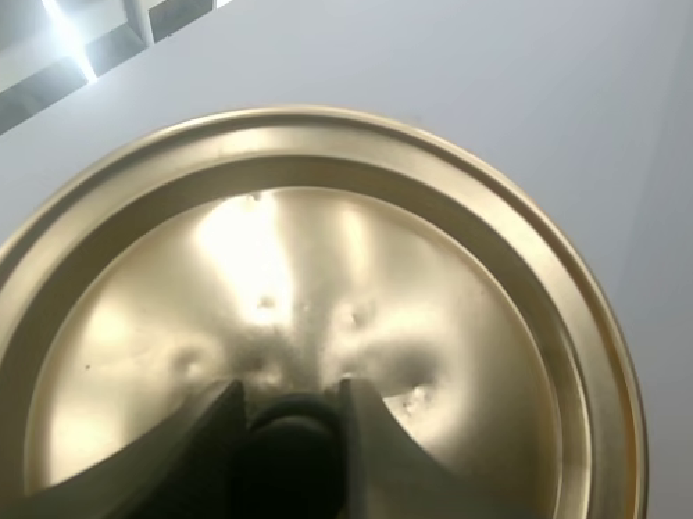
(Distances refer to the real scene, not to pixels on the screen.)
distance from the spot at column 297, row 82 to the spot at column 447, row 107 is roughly 13.3 centimetres
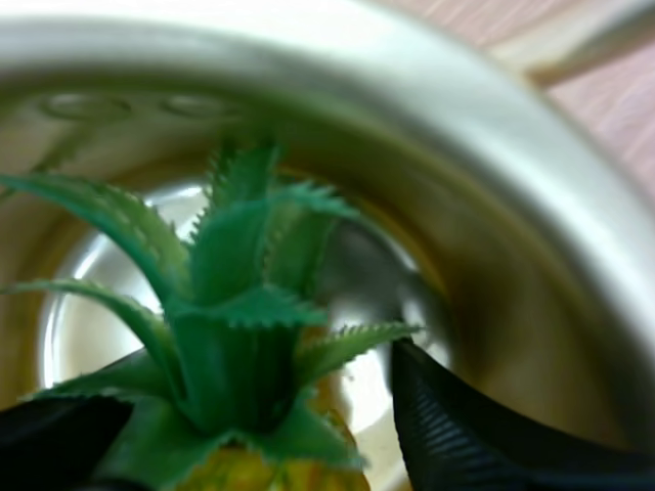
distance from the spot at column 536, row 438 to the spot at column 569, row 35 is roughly 9.9 centimetres
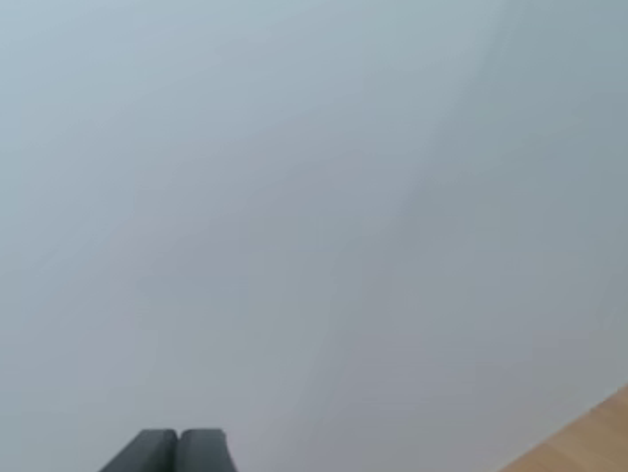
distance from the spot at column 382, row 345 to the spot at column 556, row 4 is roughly 28.9 centimetres
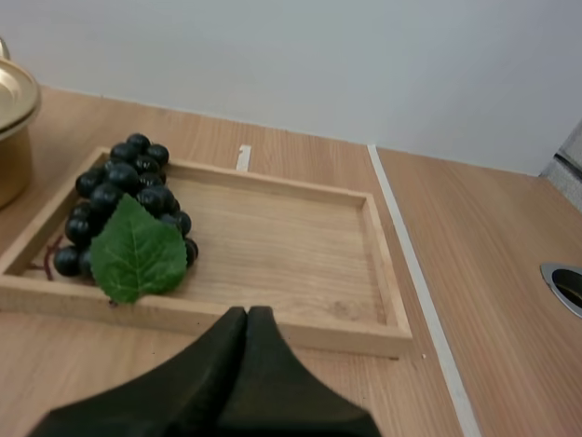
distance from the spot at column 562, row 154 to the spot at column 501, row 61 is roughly 18.1 centimetres
